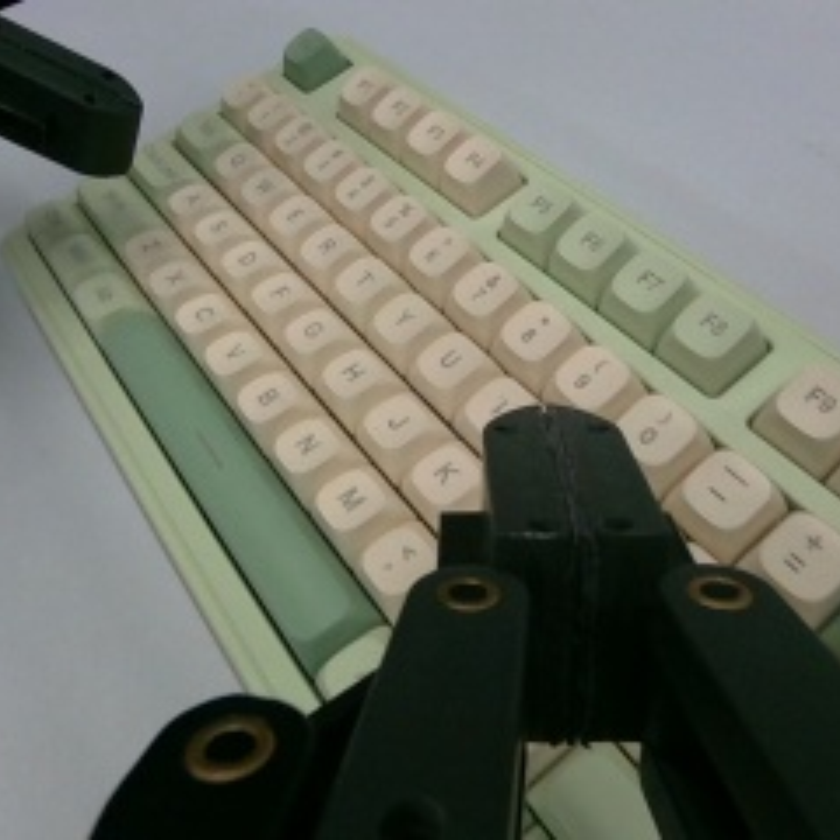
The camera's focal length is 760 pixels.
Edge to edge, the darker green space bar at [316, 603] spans 1.6cm.
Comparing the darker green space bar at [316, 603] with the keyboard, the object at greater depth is the keyboard.
